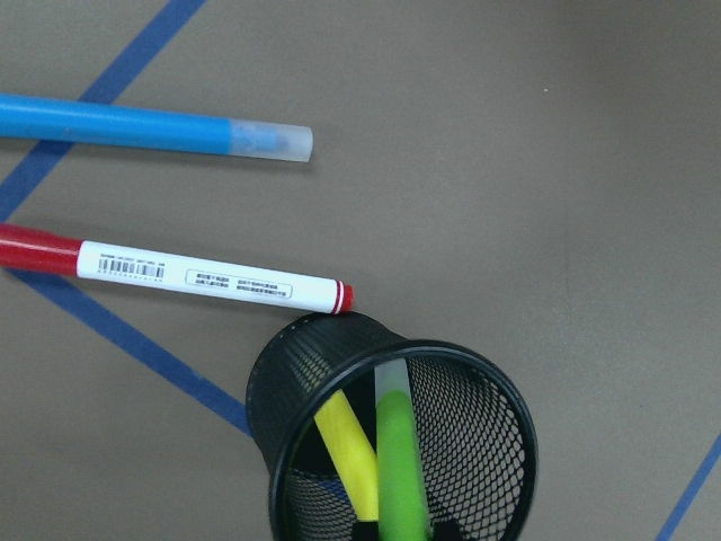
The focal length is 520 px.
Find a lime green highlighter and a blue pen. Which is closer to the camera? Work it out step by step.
Lime green highlighter: at (403, 521), depth ≈ 14.8 cm
Blue pen: at (28, 117), depth ≈ 19.3 cm
Comparison: 14.8 < 19.3
Answer: lime green highlighter
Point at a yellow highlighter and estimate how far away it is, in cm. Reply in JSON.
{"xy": [349, 448], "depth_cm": 19.1}
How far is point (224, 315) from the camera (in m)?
0.231
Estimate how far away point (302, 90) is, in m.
0.236
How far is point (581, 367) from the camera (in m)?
0.296
